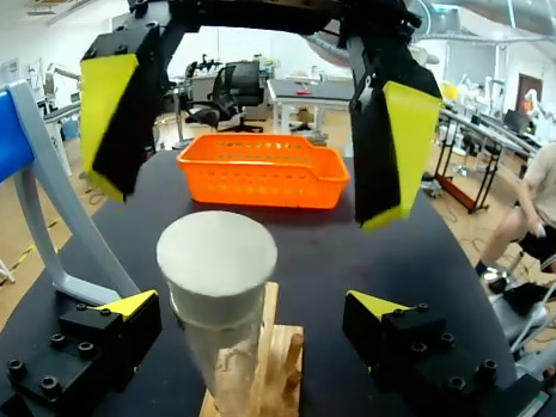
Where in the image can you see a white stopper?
(215, 262)

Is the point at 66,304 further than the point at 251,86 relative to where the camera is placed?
No

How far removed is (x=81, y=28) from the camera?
310.5 cm

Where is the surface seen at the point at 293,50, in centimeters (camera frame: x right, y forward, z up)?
(38.0, 426.1, 305.8)

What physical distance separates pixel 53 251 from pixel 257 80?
302.4 centimetres

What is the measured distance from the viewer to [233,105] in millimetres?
2386

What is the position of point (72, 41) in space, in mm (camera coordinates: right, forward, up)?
(-4078, 3004, 3458)

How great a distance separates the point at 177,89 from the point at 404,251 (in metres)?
2.388

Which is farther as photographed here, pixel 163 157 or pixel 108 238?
pixel 163 157

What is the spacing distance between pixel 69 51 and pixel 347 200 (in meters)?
5.886

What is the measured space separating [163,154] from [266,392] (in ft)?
2.098

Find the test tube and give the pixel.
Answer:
[222, 363]

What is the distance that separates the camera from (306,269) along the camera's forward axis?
333mm

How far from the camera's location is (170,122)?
12.238 feet

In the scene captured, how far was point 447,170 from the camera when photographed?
266.4 cm

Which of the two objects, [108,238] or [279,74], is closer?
[108,238]

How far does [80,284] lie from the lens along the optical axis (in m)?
0.252

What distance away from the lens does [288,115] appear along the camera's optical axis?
170.4cm

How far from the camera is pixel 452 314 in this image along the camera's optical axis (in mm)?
260
